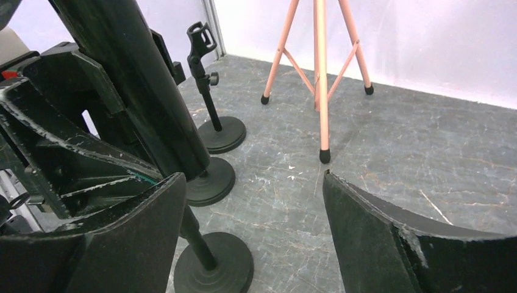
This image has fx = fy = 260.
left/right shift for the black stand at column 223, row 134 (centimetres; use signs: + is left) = +7
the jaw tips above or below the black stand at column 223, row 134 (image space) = below
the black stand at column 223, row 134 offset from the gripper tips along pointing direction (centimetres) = 29
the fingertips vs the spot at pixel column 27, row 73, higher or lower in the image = lower
